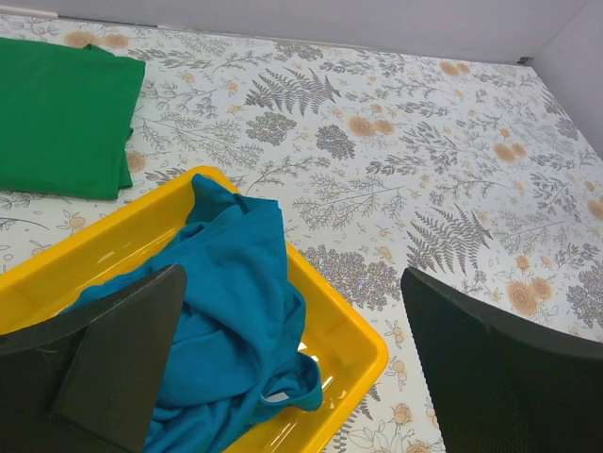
Which is further into the scene, the tray at (363, 344) or the surface at (267, 27)?
The surface at (267, 27).

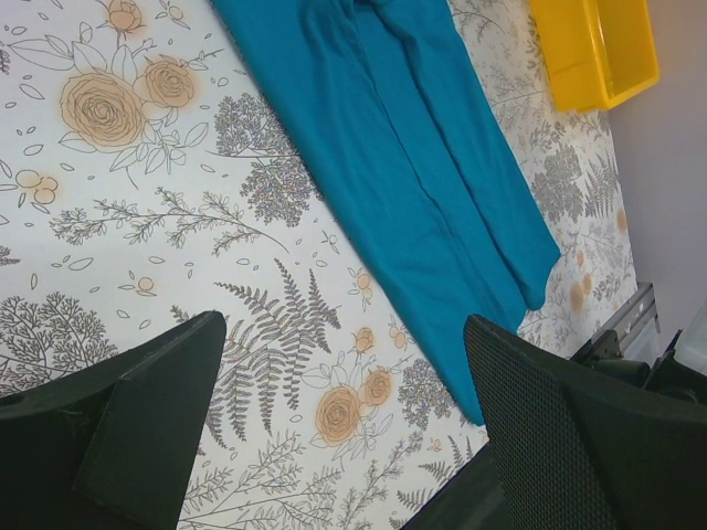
Which is further into the scene, the surface at (231, 360) or the teal t-shirt at (420, 188)?
The teal t-shirt at (420, 188).

